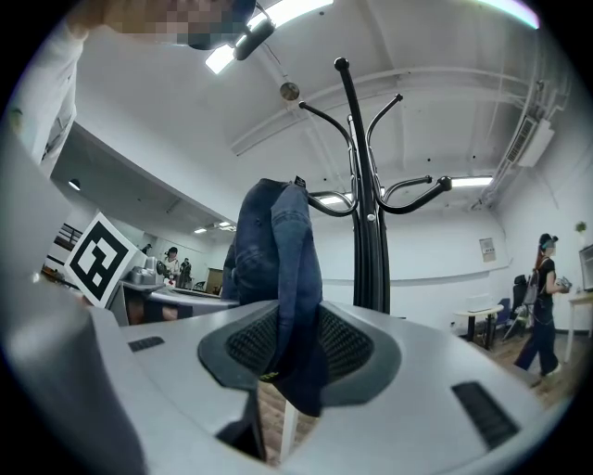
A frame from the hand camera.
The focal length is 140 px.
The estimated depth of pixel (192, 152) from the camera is 178cm.
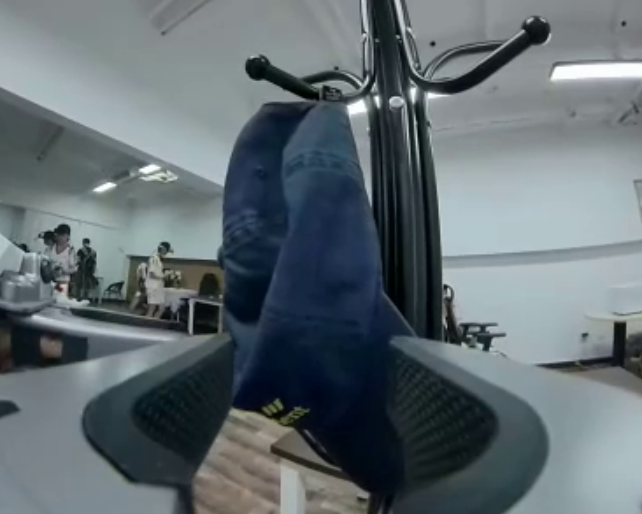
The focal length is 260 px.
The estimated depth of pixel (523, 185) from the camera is 269cm.
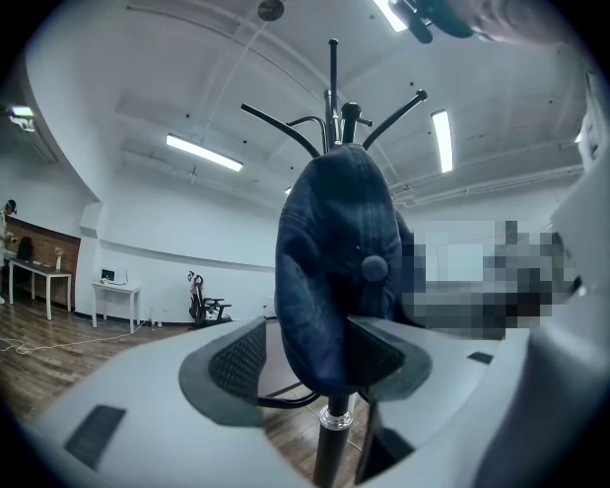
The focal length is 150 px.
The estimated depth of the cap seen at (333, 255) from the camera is 10cm.
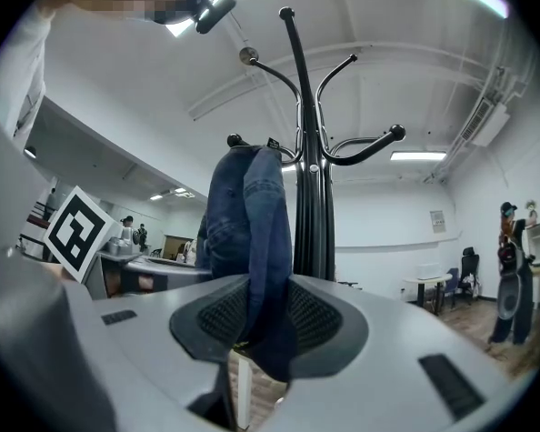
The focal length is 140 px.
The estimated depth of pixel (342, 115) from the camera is 184cm.
